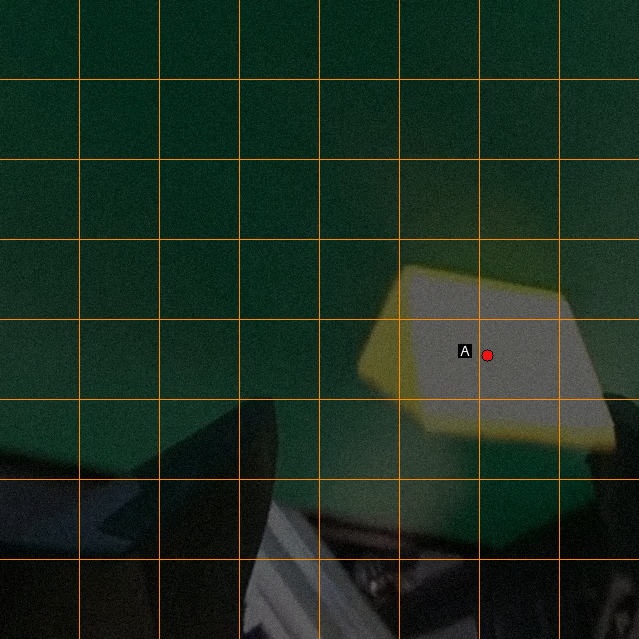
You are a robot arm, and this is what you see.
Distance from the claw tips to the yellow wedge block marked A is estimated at 2.0 centimeters.
